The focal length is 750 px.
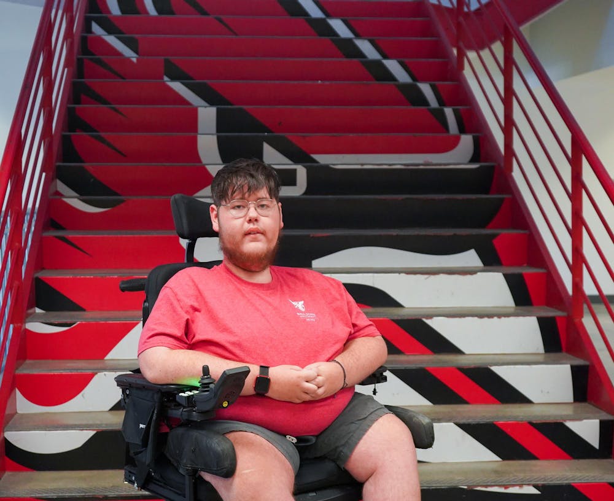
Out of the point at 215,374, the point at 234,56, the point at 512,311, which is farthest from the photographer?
the point at 234,56

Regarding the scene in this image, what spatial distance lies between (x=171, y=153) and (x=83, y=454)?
174 cm

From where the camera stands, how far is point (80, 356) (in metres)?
2.84

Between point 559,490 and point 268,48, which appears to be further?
point 268,48

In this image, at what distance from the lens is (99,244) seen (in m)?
3.21

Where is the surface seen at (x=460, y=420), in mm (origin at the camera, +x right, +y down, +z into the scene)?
(528, 588, 2570)

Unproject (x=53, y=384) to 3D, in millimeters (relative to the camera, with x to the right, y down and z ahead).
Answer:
(-899, 474, 2645)

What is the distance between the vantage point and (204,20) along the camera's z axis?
15.3 ft

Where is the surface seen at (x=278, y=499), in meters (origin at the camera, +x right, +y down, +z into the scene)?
(-0.06, 0.53, 1.59)

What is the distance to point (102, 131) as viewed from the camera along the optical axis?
12.9ft

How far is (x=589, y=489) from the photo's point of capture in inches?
94.8

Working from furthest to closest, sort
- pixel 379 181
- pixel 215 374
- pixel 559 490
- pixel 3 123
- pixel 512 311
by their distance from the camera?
pixel 3 123 > pixel 379 181 > pixel 512 311 > pixel 559 490 > pixel 215 374

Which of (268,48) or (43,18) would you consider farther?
(268,48)

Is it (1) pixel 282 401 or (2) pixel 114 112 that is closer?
(1) pixel 282 401

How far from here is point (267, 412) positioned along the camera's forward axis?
181 cm

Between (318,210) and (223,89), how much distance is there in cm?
112

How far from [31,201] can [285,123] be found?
8.71 ft

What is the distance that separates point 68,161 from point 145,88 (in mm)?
637

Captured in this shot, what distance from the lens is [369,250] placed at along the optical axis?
3.29 meters

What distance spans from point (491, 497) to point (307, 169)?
180 cm

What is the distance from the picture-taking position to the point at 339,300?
2.08 metres

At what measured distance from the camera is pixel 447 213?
3537 mm

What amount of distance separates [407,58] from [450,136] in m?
1.02
